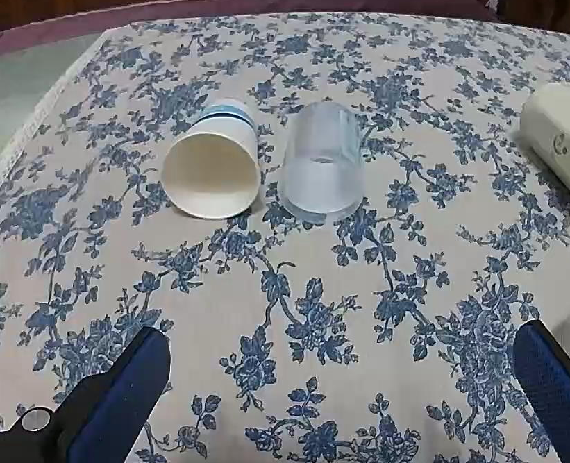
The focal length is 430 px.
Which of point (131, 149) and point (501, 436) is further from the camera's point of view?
point (131, 149)

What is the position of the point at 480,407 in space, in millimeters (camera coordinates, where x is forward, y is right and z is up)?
(202, 103, -99)

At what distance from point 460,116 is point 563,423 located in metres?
0.384

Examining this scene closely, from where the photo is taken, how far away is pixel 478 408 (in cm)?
20.1

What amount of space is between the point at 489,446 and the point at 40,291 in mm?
302

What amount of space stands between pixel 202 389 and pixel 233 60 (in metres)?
0.419

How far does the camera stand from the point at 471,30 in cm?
59.9

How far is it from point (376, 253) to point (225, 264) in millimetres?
102

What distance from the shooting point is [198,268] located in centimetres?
28.2

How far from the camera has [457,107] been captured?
1.369ft

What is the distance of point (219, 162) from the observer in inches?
11.38

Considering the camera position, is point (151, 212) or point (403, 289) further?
point (151, 212)

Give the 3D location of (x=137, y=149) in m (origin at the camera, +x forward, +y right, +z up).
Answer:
(0.381, -0.140, 0.075)

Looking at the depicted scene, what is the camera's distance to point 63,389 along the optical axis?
220 millimetres

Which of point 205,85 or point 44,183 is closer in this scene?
point 44,183

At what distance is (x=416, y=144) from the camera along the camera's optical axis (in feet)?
1.216

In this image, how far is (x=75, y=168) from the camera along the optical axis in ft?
1.203
